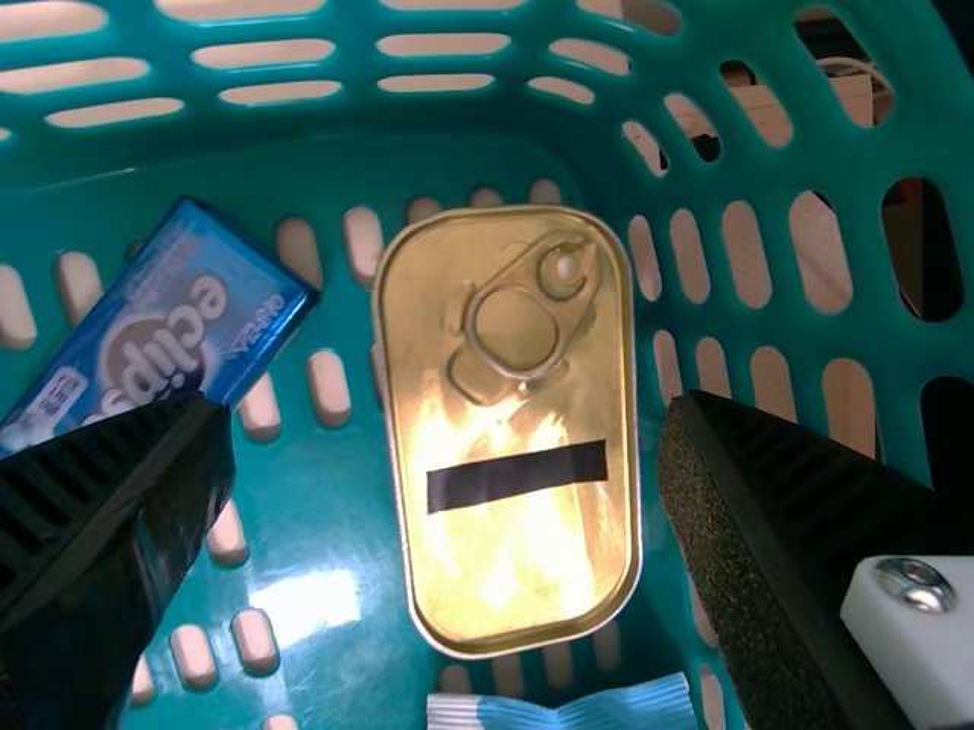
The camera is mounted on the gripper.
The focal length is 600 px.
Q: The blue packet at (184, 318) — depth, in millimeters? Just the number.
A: 139
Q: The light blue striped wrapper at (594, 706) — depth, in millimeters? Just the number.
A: 179
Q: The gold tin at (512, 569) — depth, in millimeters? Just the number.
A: 138
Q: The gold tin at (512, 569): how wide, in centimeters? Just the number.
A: 5.6
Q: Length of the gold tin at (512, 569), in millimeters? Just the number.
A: 102
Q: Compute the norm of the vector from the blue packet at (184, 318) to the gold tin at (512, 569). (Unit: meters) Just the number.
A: 0.097
